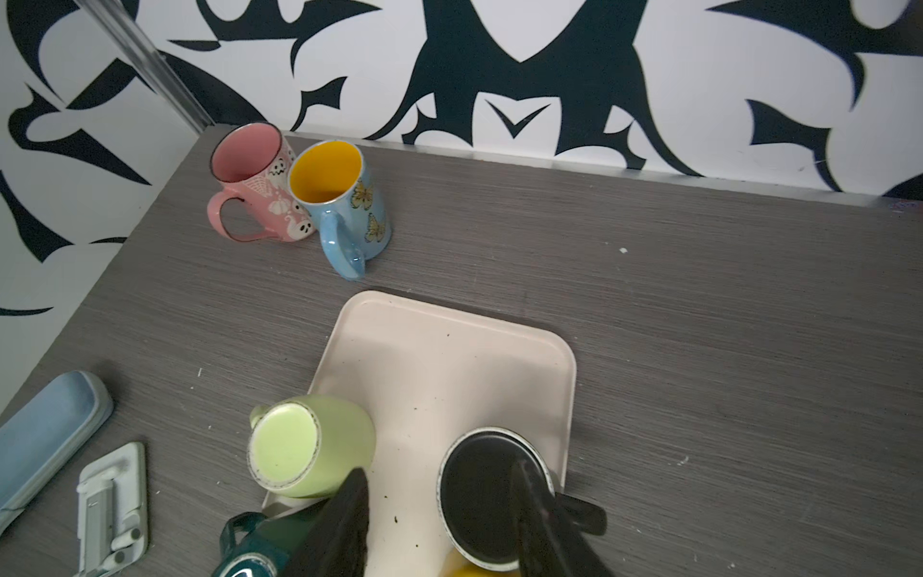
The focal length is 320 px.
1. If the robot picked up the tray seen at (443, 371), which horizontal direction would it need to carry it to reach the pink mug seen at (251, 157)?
Left
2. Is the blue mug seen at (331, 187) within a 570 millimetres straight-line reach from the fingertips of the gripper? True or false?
True
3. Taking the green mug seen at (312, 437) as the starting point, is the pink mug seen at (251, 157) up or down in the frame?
Up
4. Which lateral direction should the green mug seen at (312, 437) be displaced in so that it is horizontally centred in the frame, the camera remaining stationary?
Right
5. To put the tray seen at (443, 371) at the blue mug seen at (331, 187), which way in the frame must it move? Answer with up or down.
Up
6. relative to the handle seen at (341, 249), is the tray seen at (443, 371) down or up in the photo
Down
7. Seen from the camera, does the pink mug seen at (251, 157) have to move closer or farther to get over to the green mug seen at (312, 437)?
Closer
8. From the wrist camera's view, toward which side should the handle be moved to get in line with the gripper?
Right
